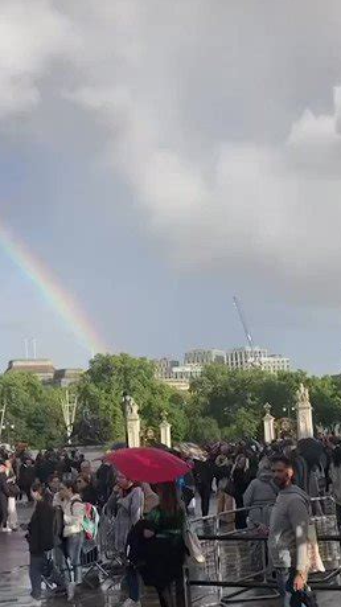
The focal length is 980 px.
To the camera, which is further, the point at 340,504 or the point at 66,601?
the point at 340,504

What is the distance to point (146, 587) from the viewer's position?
1370cm

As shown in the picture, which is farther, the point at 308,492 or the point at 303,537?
the point at 308,492

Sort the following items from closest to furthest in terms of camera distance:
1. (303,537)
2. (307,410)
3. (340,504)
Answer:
1. (303,537)
2. (340,504)
3. (307,410)

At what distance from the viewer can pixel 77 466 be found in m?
27.3

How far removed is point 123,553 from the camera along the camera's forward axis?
525 inches

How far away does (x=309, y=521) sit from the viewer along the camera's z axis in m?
8.41

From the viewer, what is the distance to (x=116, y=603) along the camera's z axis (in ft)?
40.9

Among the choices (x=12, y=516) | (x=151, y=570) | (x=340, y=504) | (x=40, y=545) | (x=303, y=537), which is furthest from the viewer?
(x=12, y=516)

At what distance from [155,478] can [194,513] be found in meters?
13.0

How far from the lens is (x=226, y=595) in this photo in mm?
12208

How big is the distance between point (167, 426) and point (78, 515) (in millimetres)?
62270

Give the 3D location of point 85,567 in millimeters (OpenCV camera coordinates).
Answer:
(-1318, 4094, 15061)

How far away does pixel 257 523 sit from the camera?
1282cm

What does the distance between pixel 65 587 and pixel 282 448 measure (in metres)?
7.60

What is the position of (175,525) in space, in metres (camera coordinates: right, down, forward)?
(0.05, 2.33, 10.18)

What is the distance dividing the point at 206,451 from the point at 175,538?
873 inches

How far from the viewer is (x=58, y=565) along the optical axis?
13210 millimetres

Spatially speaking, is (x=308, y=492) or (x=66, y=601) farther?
(x=308, y=492)

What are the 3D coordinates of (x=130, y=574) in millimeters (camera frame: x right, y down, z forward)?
(-502, 3373, 12091)

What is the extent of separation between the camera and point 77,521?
13.2 metres

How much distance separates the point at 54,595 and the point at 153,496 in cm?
227

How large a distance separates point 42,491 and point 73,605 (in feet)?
4.97
